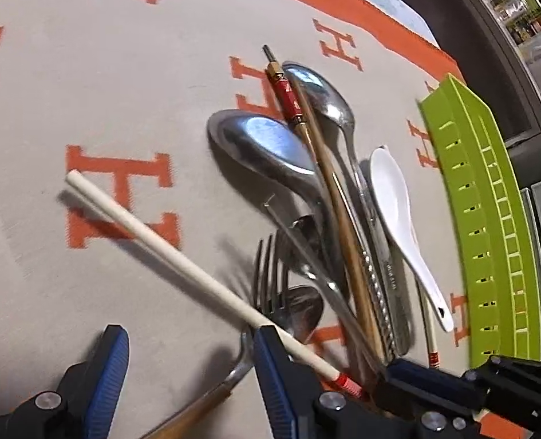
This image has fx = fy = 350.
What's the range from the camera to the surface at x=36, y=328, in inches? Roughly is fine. 4in
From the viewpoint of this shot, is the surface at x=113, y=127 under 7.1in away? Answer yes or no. yes
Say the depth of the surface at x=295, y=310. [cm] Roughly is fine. 16cm
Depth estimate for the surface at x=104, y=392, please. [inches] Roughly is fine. 3in
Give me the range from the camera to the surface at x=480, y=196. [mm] 268mm
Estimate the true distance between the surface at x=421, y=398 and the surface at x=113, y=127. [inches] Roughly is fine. 7in
